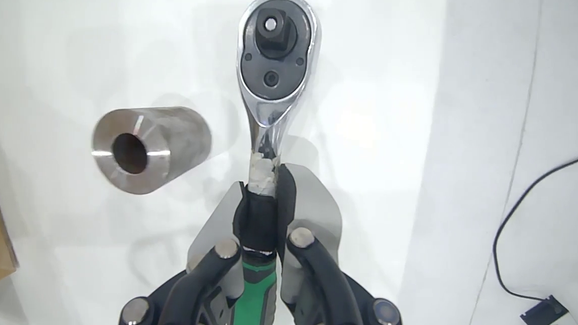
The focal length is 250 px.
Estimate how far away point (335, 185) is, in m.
0.15
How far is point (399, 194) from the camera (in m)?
0.14
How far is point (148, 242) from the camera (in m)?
0.18
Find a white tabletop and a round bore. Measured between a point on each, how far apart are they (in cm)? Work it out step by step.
White tabletop: at (106, 7), depth ~ 13.5 cm
Round bore: at (130, 153), depth ~ 11.1 cm
Difference across the image ~ 9.4 cm
Depth difference = 13.5 - 11.1 = 2.4 cm
Straight-line distance = sqrt(difference across the image**2 + depth difference**2) = sqrt(9.4**2 + 2.4**2) = 9.7 cm
